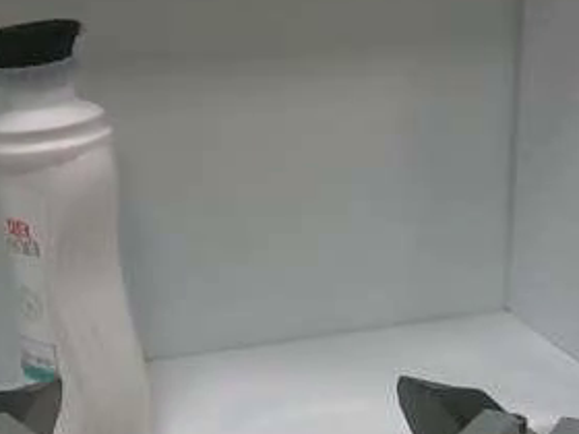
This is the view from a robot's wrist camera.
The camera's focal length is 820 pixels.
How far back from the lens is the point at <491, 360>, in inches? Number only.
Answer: 13.5
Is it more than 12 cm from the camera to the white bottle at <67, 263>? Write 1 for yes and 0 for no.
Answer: 1
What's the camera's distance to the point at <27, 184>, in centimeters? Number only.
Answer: 23.4
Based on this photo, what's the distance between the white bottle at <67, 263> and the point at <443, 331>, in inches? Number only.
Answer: 7.4
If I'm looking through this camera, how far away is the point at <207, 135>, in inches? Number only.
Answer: 13.0
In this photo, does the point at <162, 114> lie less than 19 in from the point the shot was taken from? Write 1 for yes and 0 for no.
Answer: 1
